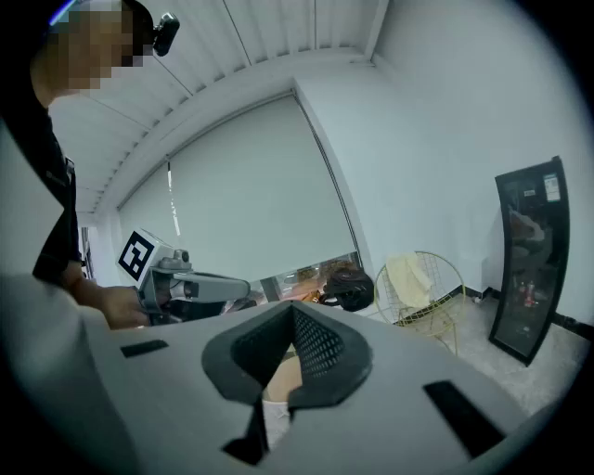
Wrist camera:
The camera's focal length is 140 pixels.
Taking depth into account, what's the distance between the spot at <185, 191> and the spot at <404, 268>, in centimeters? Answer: The spot at <185, 191> and the spot at <404, 268> are 213.3 cm apart.
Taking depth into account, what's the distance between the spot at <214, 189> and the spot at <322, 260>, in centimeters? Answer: The spot at <214, 189> and the spot at <322, 260> are 124.2 cm apart.
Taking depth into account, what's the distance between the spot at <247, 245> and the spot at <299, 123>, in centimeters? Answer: The spot at <247, 245> and the spot at <299, 123> are 128.6 cm apart.
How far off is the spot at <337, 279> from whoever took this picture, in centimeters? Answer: From the viewpoint of this photo, the spot at <337, 279> is 100.2 cm away.
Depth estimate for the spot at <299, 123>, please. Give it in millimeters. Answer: The spot at <299, 123> appears at a camera distance of 1175 mm.
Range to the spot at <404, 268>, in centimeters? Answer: Measured from the camera, the spot at <404, 268> is 75.4 cm away.
